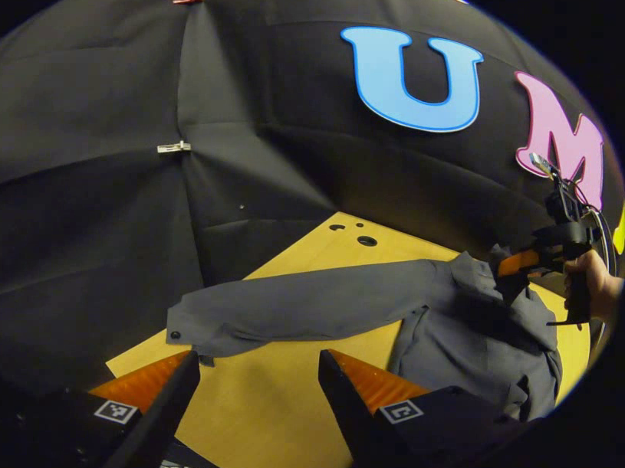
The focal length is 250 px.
Could you estimate how far the spot at pixel (x=129, y=353) is from the camera? Answer: 23.1 centimetres
Let me know the depth of the black cloth wall near (x=76, y=194). Answer: 35.6 centimetres
So how far away from us is the spot at pixel (x=360, y=280) in this picture? Answer: 46.9 centimetres
If you measured from the camera, would the spot at pixel (x=333, y=115) or the spot at pixel (x=274, y=197) be closer? Answer: the spot at pixel (x=333, y=115)
